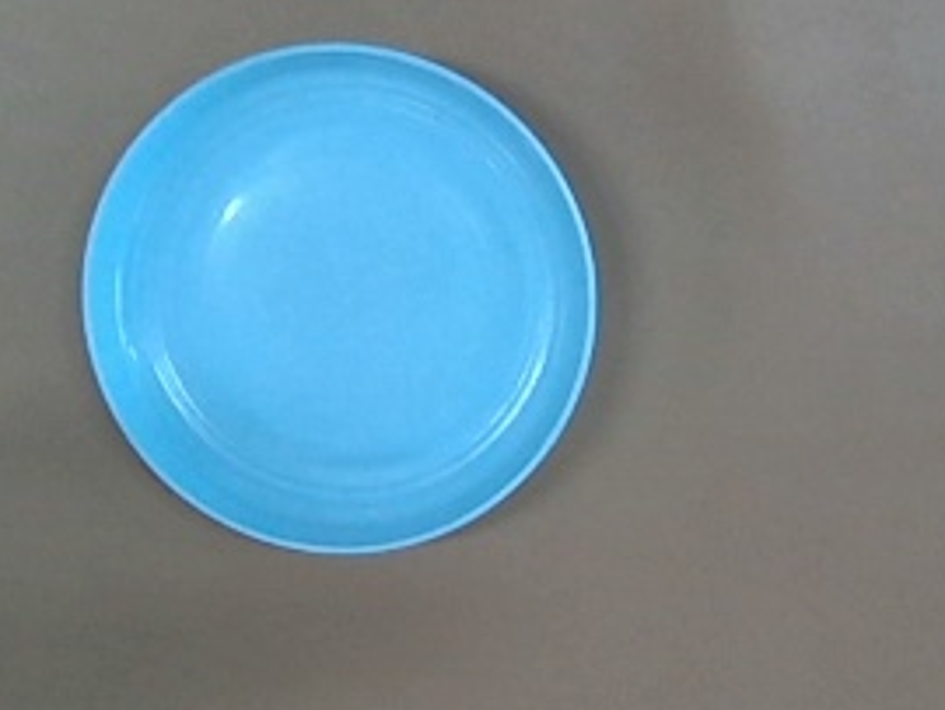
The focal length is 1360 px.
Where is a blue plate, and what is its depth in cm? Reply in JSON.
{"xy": [337, 292], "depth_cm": 54.4}
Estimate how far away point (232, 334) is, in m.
0.545
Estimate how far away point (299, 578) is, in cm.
56.5
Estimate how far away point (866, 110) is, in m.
0.545
